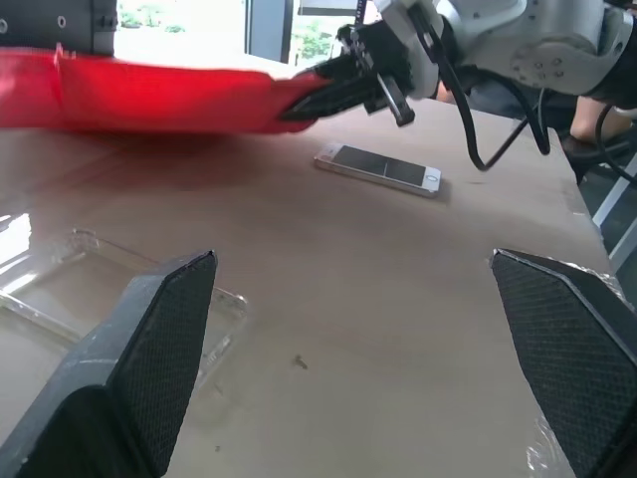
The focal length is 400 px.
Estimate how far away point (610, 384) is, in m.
0.059
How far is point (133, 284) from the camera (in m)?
0.072
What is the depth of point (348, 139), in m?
0.443
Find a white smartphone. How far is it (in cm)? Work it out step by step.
Position in the image: (419, 179)
Edge pixels: (317, 153), (439, 184)
Span in pixels = √((439 - 317)² + (184 - 153)²) = 126 px
Physical span ≈ 11.7 cm
Depth = focal length · physical span / span in pixels = 400 · 11.7 / 126 = 37.1 cm
